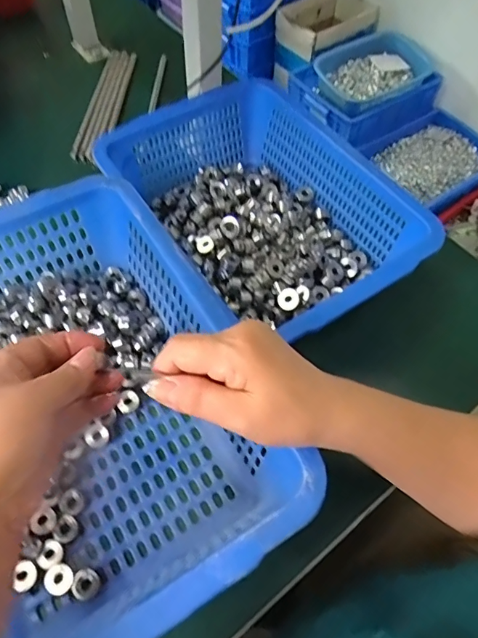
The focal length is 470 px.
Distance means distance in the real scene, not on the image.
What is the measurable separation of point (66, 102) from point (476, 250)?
1.206 metres

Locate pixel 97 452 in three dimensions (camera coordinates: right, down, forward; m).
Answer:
(-0.126, 0.118, 0.416)

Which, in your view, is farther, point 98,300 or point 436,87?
point 436,87

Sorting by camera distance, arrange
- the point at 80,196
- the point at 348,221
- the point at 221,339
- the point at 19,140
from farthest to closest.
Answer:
the point at 19,140, the point at 348,221, the point at 80,196, the point at 221,339

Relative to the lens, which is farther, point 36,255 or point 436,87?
point 436,87

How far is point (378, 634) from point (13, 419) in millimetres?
224

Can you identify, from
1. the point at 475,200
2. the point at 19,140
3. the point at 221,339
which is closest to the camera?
the point at 221,339

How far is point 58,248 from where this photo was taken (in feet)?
1.509

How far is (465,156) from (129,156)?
1537 millimetres

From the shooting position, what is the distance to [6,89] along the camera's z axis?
2.380 feet

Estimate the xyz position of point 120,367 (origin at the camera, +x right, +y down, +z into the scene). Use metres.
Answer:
(-0.110, 0.045, 0.437)

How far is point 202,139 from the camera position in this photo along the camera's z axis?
1.849ft

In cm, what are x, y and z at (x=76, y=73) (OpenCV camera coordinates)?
(-25.6, -38.8, 73.9)

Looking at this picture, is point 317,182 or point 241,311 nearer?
point 241,311

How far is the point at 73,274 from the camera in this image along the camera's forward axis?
483 millimetres

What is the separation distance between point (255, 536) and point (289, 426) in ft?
0.237

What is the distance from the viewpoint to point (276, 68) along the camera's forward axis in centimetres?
182.4

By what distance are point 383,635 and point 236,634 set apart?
0.171 meters

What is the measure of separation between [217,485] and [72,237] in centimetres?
27.3

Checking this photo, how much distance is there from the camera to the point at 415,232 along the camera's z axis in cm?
44.9

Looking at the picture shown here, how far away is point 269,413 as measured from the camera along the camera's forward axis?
271 millimetres

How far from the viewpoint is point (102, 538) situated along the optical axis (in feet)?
1.253

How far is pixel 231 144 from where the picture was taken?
0.581 metres
